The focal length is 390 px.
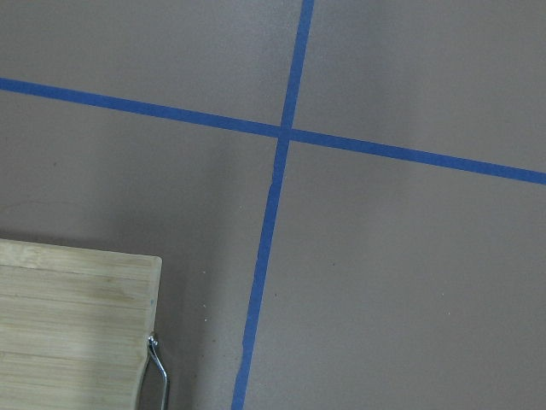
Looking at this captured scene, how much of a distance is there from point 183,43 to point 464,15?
10.04 inches

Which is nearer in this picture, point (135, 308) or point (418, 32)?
point (135, 308)

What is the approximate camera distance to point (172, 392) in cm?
33.6

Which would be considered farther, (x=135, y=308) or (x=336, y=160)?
(x=336, y=160)

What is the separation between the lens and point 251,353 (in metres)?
0.341

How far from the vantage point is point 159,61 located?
0.344m

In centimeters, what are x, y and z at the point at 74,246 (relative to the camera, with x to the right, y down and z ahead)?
(-16.9, 3.7, 33.6)

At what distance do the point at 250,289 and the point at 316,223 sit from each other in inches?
3.19

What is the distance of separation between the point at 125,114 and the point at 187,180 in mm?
78

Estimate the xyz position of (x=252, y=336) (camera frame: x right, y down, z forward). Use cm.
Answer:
(-1.8, 11.5, 34.1)

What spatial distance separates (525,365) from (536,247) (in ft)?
0.349

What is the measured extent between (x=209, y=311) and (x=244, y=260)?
53 millimetres

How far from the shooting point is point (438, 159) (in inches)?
13.87

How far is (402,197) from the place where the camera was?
13.80 inches

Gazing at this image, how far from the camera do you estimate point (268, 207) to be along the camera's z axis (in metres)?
0.345

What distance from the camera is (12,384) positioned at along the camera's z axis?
1.027 ft

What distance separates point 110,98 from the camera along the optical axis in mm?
341

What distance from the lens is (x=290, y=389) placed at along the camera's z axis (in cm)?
34.1

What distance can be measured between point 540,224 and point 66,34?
0.453 meters

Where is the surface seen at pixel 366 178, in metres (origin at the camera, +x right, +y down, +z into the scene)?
(0.083, -0.022, 0.349)
